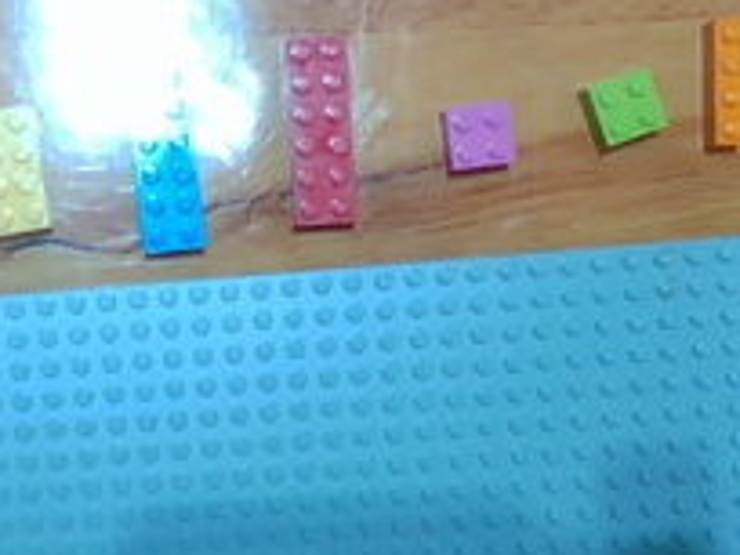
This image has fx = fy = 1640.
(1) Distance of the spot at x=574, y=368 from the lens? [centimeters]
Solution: about 43.6 cm
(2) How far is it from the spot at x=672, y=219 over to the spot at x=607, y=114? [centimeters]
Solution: about 3.3 cm
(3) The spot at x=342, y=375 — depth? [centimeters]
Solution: about 42.7 cm
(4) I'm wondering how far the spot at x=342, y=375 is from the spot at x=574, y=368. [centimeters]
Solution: about 6.0 cm
